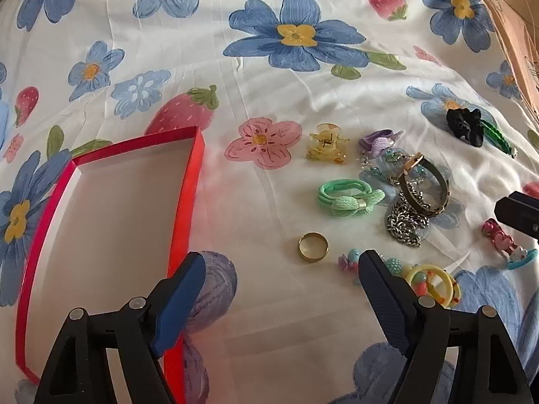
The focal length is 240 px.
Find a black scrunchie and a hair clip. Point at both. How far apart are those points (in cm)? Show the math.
Black scrunchie: pixel (465, 124), depth ≈ 24.1 cm
Hair clip: pixel (329, 145), depth ≈ 21.9 cm
Offset in the image plane ≈ 20.4 cm
Depth offset = 24.1 − 21.9 = 2.2 cm
Distance = √(offset in the image plane² + depth offset²) = √(20.4² + 2.2²) = 20.5 cm
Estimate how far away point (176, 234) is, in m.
0.16
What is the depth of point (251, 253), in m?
0.17
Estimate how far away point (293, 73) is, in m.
0.33
